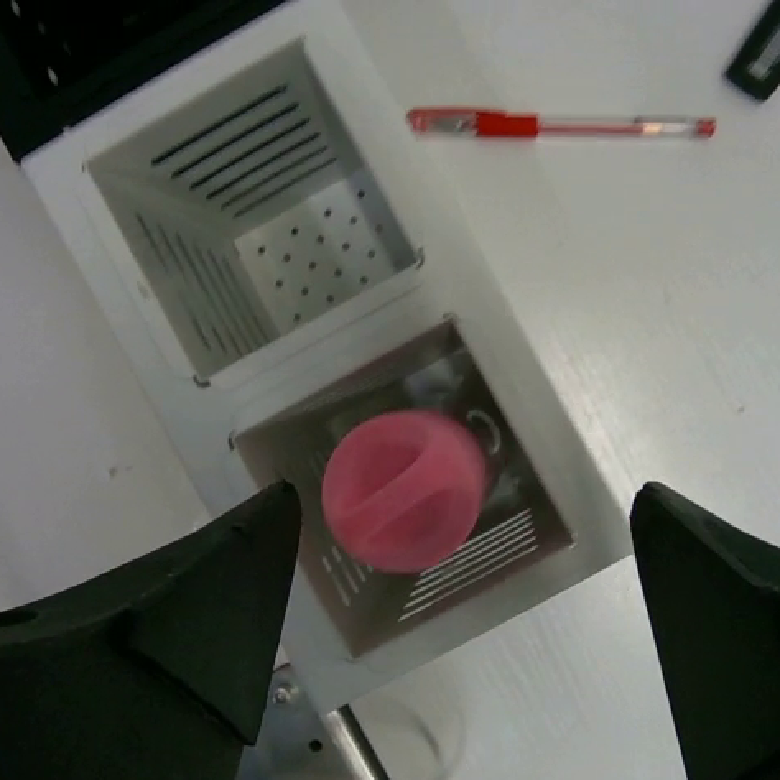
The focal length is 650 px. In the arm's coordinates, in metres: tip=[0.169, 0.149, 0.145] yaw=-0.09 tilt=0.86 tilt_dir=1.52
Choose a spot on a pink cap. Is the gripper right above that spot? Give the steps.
Pink cap: at (405, 481)
Going straight down, the gripper lands at: (468, 488)
Offset right in the image ≈ -0.015 m
Offset up in the image ≈ 0.003 m
Image right, in the arm's axes = (cos(yaw), sin(yaw)) = (cos(-0.09), sin(-0.09)) = (0.996, -0.090)
Image up, in the arm's axes = (-sin(yaw), cos(yaw)) = (0.090, 0.996)
Move = offset right × image right + offset up × image up = -0.015 × (0.996, -0.090) + 0.003 × (0.090, 0.996) = (-0.015, 0.004) m
Target = tip + move = (0.169, 0.149) + (-0.015, 0.004) = (0.154, 0.153) m
Length of the move = √((-0.015)² + 0.004²) = 0.016 m
Lined up (within 0.02 m)? 0.016 < 0.02, so yes
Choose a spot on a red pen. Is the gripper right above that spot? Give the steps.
Red pen: at (468, 122)
Going straight down, the gripper lands at: (468, 488)
Offset right in the image ≈ -0.006 m
Offset up in the image ≈ 0.156 m
Image right, in the arm's axes = (cos(yaw), sin(yaw)) = (cos(-0.09), sin(-0.09)) = (0.996, -0.090)
Image up, in the arm's axes = (-sin(yaw), cos(yaw)) = (0.090, 0.996)
Move = offset right × image right + offset up × image up = -0.006 × (0.996, -0.090) + 0.156 × (0.090, 0.996) = (0.008, 0.156) m
Target = tip + move = (0.169, 0.149) + (0.008, 0.156) = (0.177, 0.305) m
Length of the move = √(0.008² + 0.156²) = 0.156 m
Lined up (within 0.02 m)? 0.156 ≥ 0.02, so no
